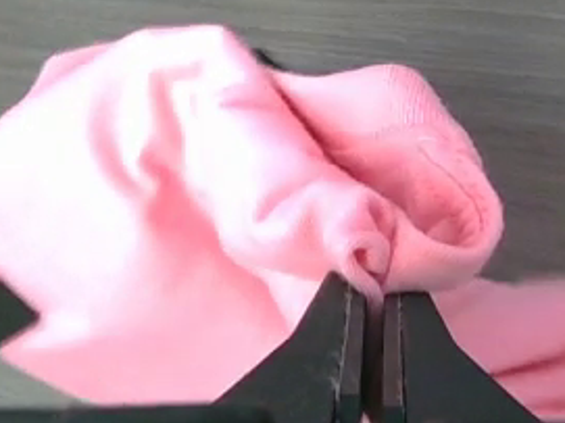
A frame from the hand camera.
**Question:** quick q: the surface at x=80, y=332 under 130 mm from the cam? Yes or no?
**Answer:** no

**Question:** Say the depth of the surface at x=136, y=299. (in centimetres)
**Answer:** 22.6 cm

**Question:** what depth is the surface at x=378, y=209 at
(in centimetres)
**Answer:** 14.2 cm

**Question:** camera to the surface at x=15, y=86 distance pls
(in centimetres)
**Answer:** 49.2 cm

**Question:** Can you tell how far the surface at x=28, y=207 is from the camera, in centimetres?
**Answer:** 22.2 cm

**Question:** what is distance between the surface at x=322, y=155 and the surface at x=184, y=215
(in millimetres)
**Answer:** 54 mm

